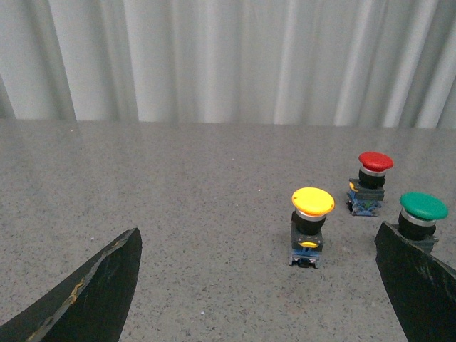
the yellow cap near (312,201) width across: 4 centimetres
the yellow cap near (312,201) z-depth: 26 centimetres
